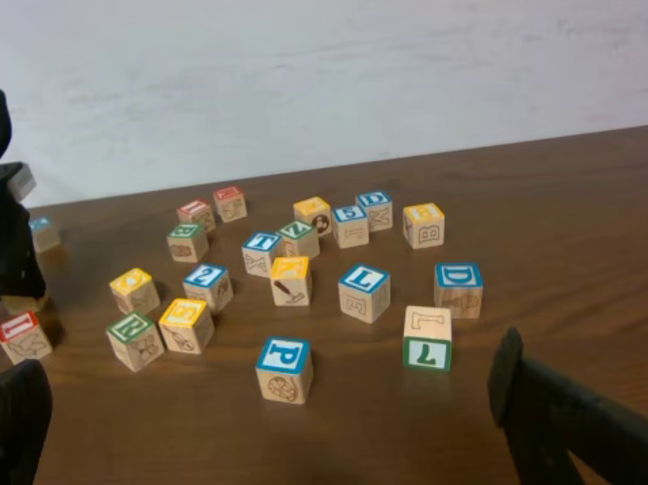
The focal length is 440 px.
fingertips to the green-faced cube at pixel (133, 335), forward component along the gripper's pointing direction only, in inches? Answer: about 7.8 inches
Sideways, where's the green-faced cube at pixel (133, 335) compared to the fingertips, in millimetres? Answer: left 101 millimetres
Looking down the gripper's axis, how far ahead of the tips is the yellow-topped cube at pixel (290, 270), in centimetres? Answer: about 25.2 centimetres
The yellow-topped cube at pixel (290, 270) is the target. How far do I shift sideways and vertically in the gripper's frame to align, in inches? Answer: right 0.7 inches, down 4.1 inches
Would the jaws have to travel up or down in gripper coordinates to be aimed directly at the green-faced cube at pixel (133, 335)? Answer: down
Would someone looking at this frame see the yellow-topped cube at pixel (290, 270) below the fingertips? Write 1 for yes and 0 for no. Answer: 0
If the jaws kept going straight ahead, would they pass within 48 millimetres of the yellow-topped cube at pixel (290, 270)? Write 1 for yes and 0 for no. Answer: 0
